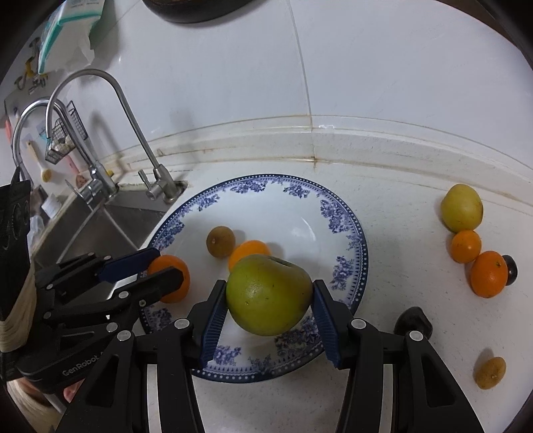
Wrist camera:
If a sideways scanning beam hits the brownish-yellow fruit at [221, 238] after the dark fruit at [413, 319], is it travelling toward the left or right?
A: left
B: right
A
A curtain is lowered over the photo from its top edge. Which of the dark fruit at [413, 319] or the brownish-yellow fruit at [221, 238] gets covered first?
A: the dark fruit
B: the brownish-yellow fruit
B
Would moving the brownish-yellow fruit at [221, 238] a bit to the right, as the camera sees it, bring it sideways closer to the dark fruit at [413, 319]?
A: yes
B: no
A
